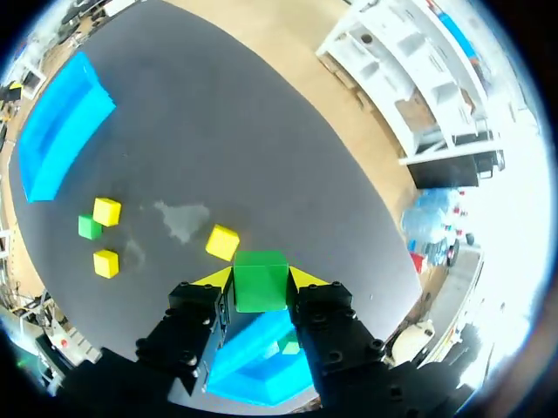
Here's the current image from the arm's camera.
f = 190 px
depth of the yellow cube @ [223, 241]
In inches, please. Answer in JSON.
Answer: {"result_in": 7.9}
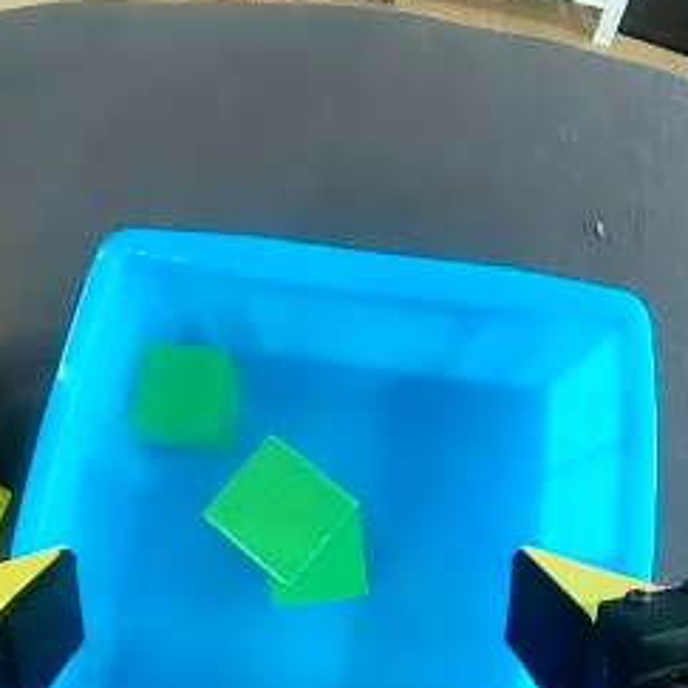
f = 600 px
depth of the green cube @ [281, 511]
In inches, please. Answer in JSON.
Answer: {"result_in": 5.8}
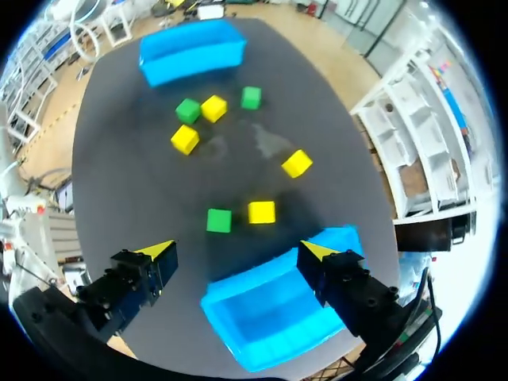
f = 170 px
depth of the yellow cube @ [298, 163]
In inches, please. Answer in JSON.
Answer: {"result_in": 9.7}
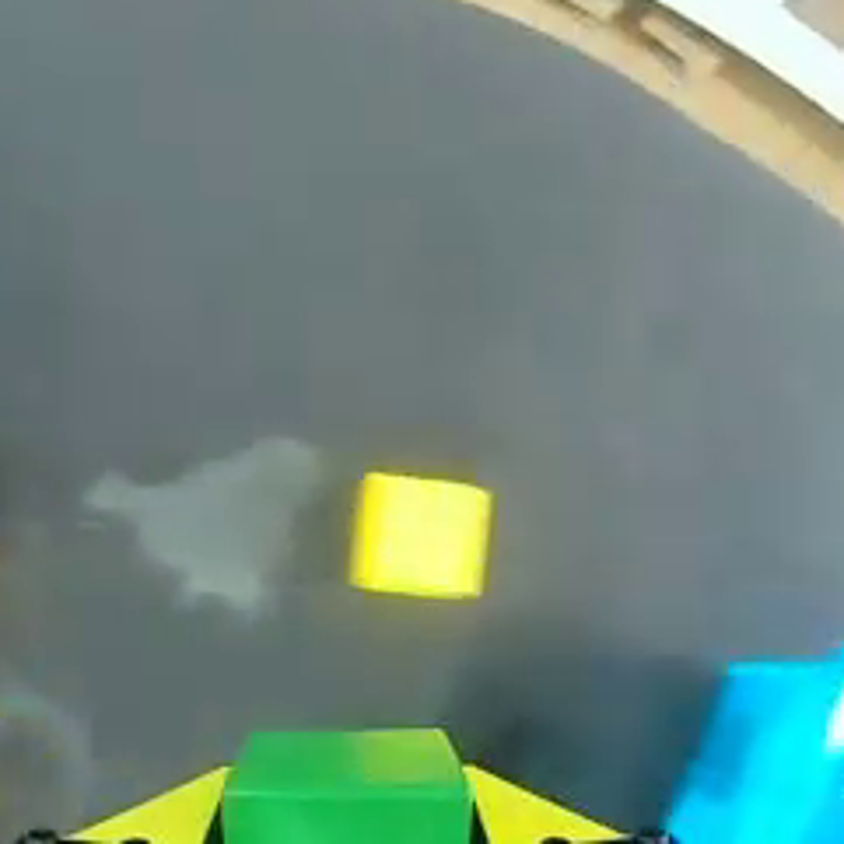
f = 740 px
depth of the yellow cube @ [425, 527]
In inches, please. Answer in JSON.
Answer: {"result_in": 7.9}
